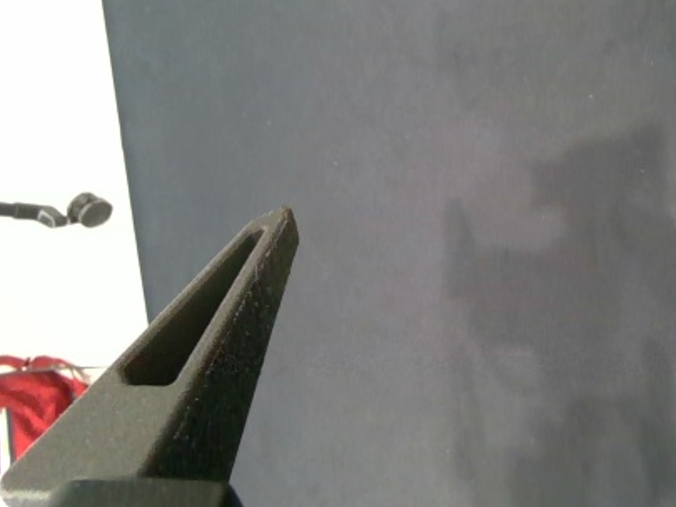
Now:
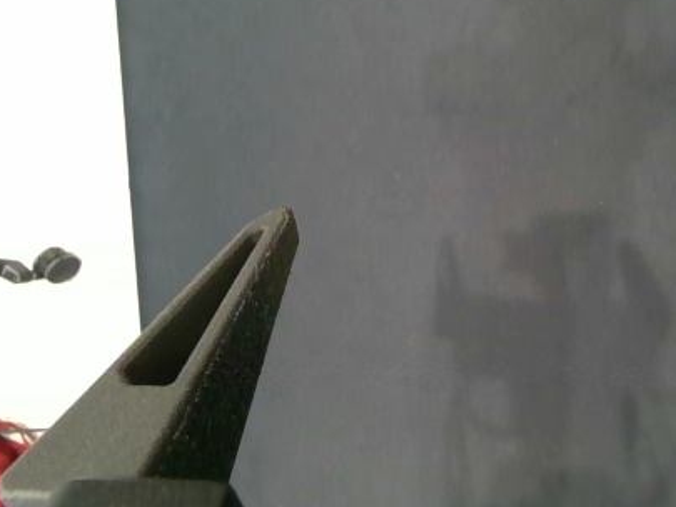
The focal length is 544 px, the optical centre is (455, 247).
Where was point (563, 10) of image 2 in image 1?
out of view
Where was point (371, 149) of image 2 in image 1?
[378, 106]
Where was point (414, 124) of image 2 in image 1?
[426, 76]
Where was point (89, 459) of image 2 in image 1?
on the gripper
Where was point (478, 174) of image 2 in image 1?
[499, 135]
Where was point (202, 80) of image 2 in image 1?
[191, 27]
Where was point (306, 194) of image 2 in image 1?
[308, 157]
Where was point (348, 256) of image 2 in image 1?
[354, 226]
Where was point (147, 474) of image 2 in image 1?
on the gripper
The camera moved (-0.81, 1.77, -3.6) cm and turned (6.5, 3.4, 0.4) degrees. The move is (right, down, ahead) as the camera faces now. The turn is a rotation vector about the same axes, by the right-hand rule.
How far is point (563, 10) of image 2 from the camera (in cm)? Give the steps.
Same point in image 1: out of view, so can't triangulate
Estimated depth ≈ 30.2 cm
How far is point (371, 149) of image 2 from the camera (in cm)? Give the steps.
Same point in image 1: (378, 106)
Lens distortion: small
Corrected for the turn = (378, 106) rotated by (-6.5, -3.4, -0.4) degrees = (346, 170)
Disparity in x = 346 - 371 = -25 px
Pixels from centre = 346 - 455 = -109 px
Depth = (focal length × move right - pixels from centre × move ahead) / disparity = (544 × (-0.81) - (-109) × (-3.6)) / (-25) = (-440.64 - 392.4) / (-25) = -833.04 / (-25) = 33.3 cm
